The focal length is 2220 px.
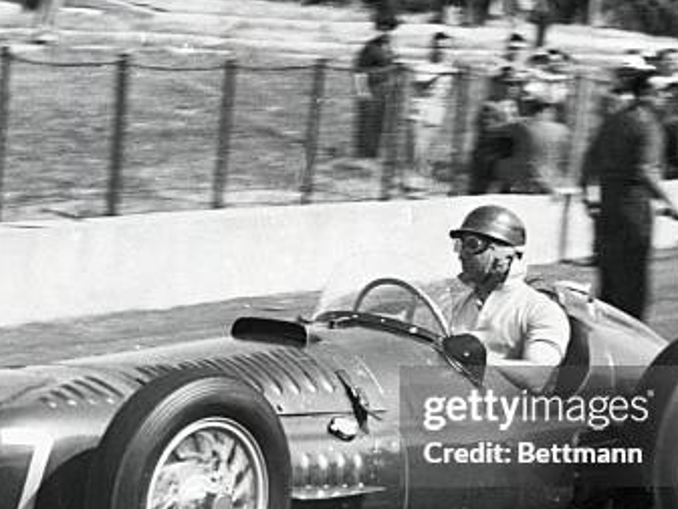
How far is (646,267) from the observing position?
37.3ft

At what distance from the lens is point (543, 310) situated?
6.76 meters

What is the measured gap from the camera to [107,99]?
13.1 m

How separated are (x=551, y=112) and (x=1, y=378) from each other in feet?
31.5

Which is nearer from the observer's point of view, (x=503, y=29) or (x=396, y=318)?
(x=396, y=318)

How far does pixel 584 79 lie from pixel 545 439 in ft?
31.0

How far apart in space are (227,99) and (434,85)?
60.3 inches

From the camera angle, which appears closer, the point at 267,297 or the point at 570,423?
the point at 570,423

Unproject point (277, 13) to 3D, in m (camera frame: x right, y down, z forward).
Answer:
(-0.41, -1.59, 14.67)

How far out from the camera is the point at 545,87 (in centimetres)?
1520

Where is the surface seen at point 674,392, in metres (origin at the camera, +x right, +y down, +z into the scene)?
(1.01, 0.42, 6.74)

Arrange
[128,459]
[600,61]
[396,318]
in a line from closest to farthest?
[128,459], [396,318], [600,61]

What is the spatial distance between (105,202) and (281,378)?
21.0 ft

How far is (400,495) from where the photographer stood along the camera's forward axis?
247 inches

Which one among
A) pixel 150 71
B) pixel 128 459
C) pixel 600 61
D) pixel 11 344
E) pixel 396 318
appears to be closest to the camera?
pixel 128 459

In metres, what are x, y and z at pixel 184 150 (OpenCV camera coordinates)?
(-0.90, -0.60, 12.91)

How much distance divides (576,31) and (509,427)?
33.0 ft

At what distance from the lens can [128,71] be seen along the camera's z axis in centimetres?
1280

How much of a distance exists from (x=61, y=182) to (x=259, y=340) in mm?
6268

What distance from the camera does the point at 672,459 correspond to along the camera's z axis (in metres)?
6.72

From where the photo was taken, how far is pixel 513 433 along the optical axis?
656 centimetres

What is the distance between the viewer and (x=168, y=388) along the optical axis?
5.56m

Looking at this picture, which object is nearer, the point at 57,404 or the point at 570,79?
the point at 57,404
